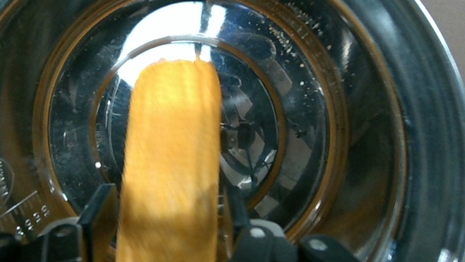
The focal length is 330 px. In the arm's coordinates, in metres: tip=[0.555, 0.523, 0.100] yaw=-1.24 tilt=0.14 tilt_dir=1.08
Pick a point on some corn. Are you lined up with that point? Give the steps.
Corn: at (167, 232)
Where the gripper would land: (171, 204)
Offset right in the image ≈ 0.001 m
Offset up in the image ≈ -0.006 m
Image right, in the arm's axes = (cos(yaw), sin(yaw)) = (cos(-1.24), sin(-1.24)) = (0.325, -0.946)
Image up, in the arm's axes = (-sin(yaw), cos(yaw)) = (0.946, 0.325)
Move = offset right × image right + offset up × image up = 0.001 × (0.325, -0.946) + (-0.006) × (0.946, 0.325) = (-0.005, -0.003) m
New position = tip + move = (0.555, 0.523) + (-0.005, -0.003) = (0.550, 0.520) m
Distance to move = √((-0.005)² + (-0.003)²) = 0.006 m
Lined up (within 0.02 m)? 0.006 < 0.02, so yes
